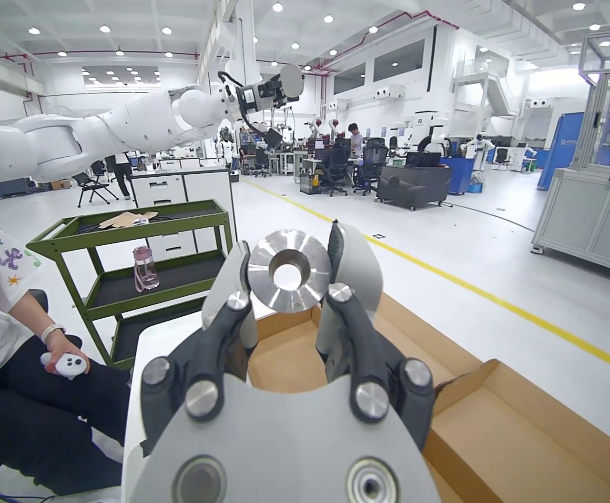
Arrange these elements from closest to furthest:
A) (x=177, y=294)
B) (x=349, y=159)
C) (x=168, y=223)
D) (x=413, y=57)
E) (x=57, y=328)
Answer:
(x=57, y=328)
(x=168, y=223)
(x=177, y=294)
(x=349, y=159)
(x=413, y=57)

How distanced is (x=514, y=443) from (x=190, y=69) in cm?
845.8

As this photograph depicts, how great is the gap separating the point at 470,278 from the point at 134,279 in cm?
230.5

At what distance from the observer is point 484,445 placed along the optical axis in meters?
0.29

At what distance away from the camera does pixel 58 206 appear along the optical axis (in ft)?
12.67

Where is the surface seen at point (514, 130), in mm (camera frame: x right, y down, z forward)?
(5472, -2720, 5216)

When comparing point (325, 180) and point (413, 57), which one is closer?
point (325, 180)

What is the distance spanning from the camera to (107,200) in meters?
4.17

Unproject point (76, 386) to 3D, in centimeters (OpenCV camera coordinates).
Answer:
(-57.1, 38.3, 54.4)

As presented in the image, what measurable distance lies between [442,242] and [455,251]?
227mm

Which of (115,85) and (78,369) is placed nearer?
(78,369)

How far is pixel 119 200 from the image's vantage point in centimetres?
427.2

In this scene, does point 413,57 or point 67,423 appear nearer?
point 67,423

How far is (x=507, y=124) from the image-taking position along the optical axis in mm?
5196

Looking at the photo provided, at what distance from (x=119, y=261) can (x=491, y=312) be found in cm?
315.7

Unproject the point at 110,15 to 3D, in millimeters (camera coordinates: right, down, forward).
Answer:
(-3723, -4516, 4070)

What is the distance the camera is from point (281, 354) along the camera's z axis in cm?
52.5

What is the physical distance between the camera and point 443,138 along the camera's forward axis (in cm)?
314.6

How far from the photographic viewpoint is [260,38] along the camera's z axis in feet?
17.94

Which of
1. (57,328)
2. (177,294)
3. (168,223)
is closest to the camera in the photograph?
(57,328)

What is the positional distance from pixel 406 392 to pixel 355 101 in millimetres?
7795

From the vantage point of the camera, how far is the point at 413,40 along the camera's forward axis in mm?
5206

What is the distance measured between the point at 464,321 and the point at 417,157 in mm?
2823
